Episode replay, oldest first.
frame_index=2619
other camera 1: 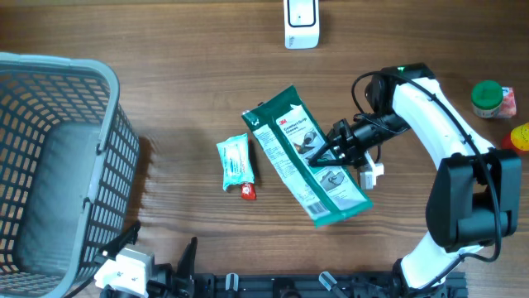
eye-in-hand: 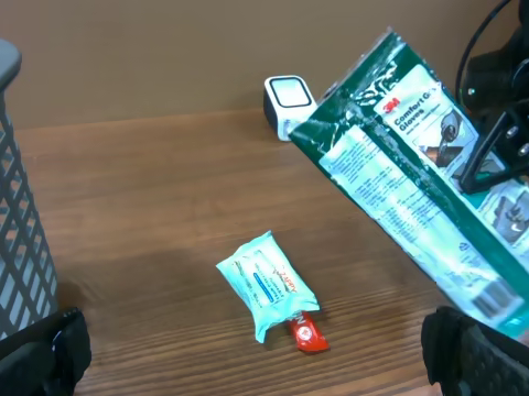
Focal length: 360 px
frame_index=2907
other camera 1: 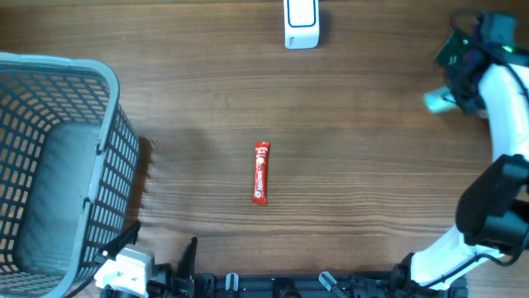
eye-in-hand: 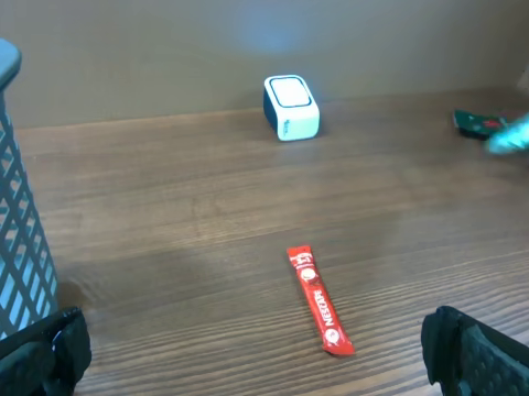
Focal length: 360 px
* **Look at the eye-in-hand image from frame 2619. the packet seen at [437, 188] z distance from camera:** 32.2 centimeters
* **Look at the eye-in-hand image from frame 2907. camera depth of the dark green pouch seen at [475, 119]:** 80.6 centimeters
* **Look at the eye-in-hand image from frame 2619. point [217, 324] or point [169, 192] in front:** Point [217, 324]
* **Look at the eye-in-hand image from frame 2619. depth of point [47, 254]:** 35.8 centimeters
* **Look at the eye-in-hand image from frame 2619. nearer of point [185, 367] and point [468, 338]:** Point [468, 338]
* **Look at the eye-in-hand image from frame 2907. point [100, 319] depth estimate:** 40.0 centimeters
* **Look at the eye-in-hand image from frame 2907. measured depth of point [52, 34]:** 60.5 centimeters
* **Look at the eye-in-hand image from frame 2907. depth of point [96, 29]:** 62.0 centimeters
